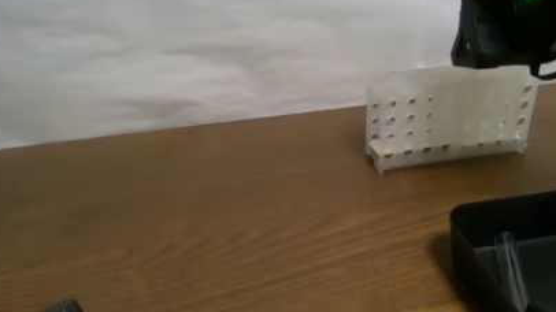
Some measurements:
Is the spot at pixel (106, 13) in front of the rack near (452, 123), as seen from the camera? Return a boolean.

false

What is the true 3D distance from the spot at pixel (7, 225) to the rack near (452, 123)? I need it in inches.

18.5 inches

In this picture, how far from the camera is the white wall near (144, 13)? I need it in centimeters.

55.7 centimeters

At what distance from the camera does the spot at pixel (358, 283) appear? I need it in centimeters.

34.2 centimeters

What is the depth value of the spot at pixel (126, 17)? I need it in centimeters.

55.7 centimeters

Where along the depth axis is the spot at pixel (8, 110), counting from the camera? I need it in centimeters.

59.4 centimeters

